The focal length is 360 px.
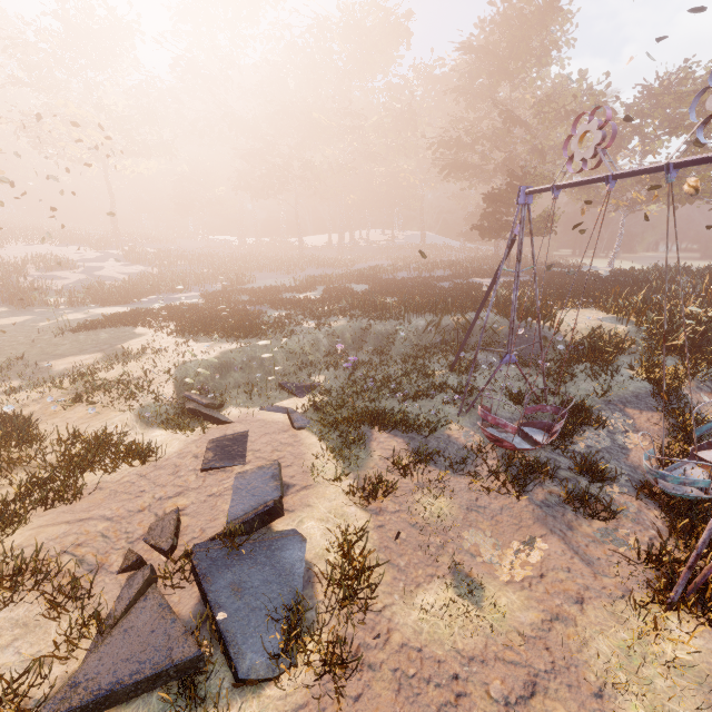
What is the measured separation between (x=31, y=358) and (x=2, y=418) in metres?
6.48

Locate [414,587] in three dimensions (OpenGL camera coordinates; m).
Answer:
(0.94, -3.72, -5.70)

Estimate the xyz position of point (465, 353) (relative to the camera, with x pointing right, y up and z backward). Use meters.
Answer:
(4.95, 0.13, -16.08)

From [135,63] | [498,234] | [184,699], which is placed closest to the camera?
[184,699]

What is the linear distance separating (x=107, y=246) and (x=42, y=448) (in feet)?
158

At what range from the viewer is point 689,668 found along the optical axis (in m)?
4.38

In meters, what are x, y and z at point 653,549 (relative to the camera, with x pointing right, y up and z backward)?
(5.16, -3.34, -6.17)

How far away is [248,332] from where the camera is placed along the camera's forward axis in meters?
16.4

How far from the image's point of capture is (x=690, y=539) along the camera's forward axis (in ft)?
20.2

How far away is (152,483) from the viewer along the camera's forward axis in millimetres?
8258

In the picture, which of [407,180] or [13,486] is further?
[407,180]

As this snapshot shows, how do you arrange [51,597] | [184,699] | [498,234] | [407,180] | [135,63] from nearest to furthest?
[184,699]
[51,597]
[498,234]
[135,63]
[407,180]

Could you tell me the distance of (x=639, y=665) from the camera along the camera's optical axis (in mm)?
4309

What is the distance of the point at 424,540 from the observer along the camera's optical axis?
645 centimetres

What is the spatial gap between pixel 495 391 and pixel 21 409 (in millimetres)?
15576

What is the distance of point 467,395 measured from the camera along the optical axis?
11.9 m

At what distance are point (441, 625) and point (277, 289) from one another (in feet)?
92.5

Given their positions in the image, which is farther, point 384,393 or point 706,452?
point 384,393

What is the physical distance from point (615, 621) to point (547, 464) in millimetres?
3900

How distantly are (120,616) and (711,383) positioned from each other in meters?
16.9

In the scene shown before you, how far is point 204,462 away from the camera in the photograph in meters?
8.78

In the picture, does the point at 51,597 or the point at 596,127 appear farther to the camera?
the point at 596,127

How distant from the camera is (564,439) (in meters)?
9.45
